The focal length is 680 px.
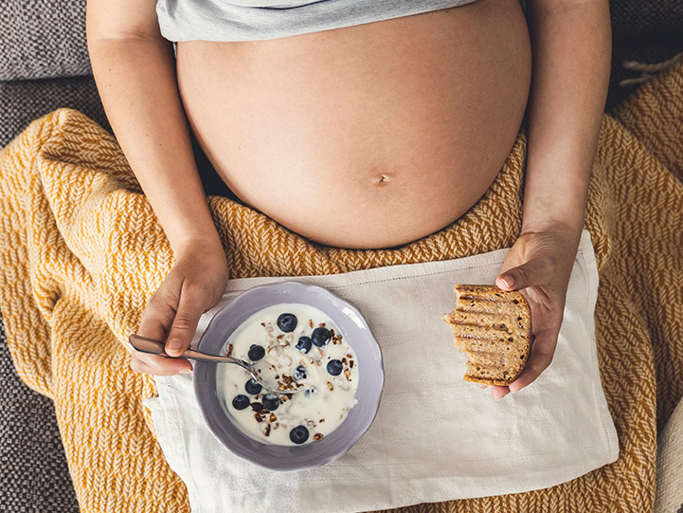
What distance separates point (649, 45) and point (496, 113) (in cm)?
60

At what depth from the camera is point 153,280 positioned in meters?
0.90

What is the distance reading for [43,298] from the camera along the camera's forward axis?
109 cm

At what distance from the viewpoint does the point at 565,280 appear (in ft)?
2.87

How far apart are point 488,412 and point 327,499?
0.23m

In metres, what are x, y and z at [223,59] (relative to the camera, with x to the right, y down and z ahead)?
(-0.15, -0.25, 0.86)

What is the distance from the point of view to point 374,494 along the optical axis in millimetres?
849

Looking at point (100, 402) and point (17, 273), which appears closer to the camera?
point (100, 402)

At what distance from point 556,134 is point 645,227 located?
284 millimetres

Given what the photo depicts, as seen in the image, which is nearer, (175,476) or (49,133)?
(175,476)

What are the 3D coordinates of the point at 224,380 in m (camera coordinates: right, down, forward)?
(-0.14, 0.15, 0.83)

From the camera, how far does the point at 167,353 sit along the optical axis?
747 mm

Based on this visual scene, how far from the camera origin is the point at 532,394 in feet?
2.91

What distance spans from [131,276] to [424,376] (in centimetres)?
41

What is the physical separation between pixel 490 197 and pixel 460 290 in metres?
0.19

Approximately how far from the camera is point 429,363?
2.89 ft

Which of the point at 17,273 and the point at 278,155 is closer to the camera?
the point at 278,155

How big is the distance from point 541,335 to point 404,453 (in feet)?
0.76

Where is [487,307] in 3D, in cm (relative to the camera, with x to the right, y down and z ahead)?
(17, 6, 78)

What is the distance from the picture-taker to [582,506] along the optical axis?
93 centimetres

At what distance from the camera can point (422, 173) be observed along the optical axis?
2.81 feet
